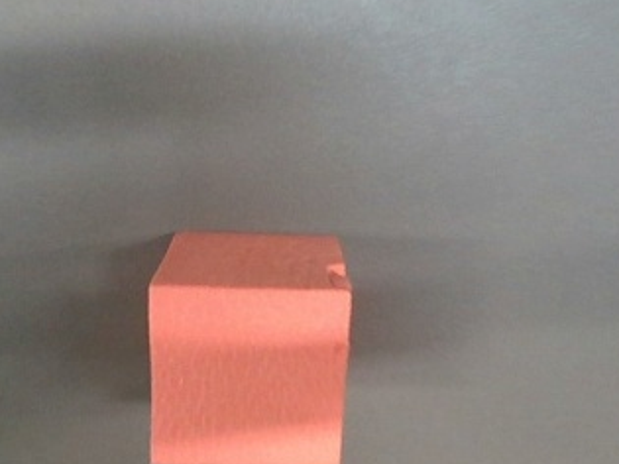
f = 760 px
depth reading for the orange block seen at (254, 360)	9.0 inches
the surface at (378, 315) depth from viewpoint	11.6 inches
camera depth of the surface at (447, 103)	10.9 inches
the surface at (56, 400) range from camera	11.7 inches
